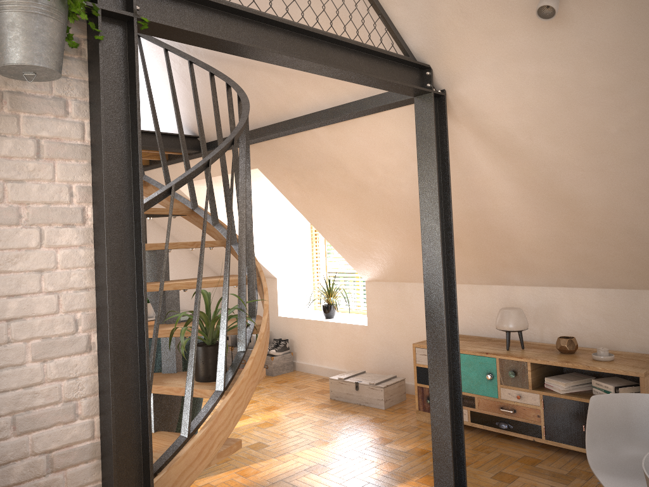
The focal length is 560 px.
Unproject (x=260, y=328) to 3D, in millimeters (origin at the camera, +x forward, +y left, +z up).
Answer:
(2915, 334, -563)

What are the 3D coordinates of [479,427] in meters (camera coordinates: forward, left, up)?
(4.26, -1.18, -1.58)

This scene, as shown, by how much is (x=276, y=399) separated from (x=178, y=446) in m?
3.33

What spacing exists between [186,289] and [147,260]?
361 millimetres

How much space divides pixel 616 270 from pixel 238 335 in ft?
9.02

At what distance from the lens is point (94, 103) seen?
1.90 meters

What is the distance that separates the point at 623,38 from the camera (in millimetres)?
2573

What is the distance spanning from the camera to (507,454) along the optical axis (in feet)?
12.7

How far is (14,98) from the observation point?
5.78 ft

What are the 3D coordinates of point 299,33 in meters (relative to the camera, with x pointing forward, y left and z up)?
(2.57, 0.11, 0.85)

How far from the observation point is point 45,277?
1797mm

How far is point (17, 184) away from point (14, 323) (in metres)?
0.43

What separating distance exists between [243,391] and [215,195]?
4.05m

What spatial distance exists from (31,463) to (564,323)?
12.6 ft

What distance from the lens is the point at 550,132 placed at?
3.20 m

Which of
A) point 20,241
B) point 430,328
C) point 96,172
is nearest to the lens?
point 20,241

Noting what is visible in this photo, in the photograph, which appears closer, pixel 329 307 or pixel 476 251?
pixel 476 251

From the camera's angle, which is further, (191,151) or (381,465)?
(191,151)

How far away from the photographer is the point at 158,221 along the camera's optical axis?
23.3 ft

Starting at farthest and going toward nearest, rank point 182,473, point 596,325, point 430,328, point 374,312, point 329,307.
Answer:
point 329,307
point 374,312
point 596,325
point 430,328
point 182,473

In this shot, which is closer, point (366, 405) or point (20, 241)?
point (20, 241)

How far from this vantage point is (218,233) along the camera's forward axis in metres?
3.82

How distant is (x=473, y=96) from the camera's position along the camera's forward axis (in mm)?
3234
